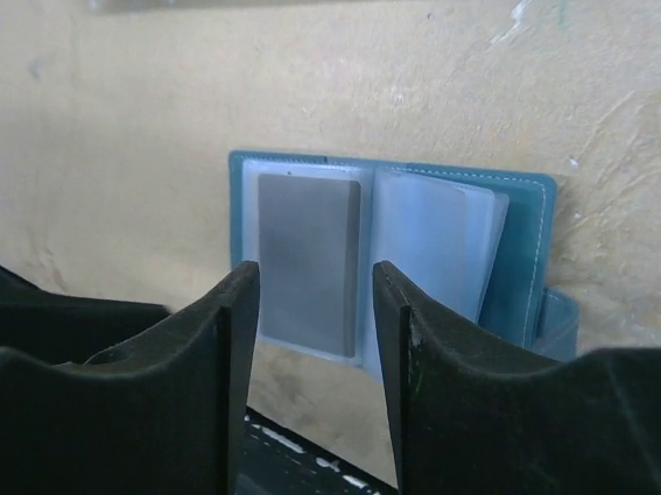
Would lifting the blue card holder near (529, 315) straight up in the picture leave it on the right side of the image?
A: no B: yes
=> B
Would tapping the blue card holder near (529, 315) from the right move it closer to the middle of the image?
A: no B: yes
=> B
